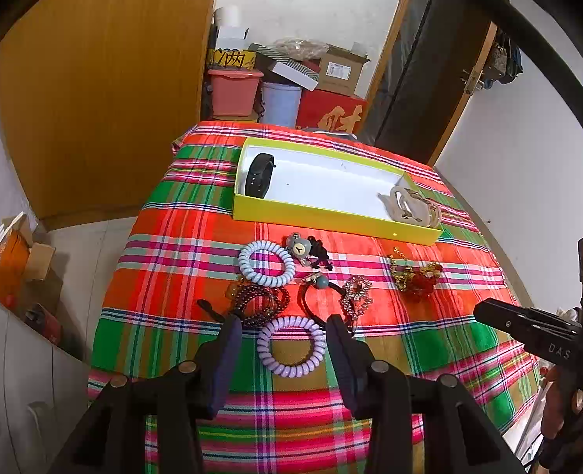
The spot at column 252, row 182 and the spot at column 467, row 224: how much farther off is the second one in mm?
Around 150 mm deeper.
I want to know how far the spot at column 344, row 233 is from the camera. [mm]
Looks like 280 mm.
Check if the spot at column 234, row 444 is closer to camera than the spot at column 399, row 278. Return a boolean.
true
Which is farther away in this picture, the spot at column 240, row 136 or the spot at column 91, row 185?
The spot at column 91, row 185 is the farther one.
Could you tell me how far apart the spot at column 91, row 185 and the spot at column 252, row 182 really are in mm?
821 mm or so.
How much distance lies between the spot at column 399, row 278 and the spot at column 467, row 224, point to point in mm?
About 294 mm, straight-line.
